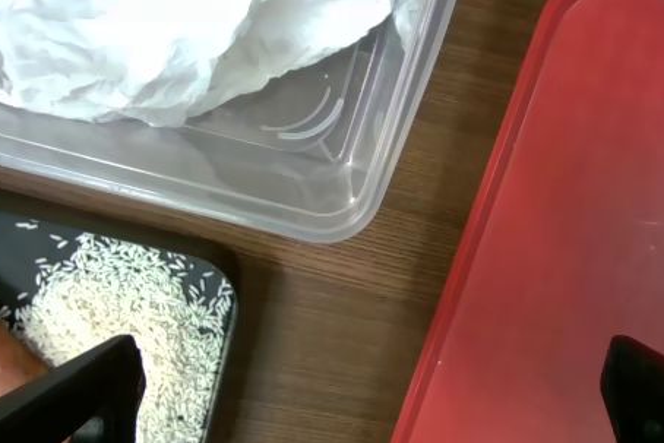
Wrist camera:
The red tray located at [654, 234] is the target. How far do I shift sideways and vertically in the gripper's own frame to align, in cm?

16.1 to the right, 6.9 down

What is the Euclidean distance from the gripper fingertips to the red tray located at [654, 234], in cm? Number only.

23.9

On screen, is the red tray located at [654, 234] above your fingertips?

yes

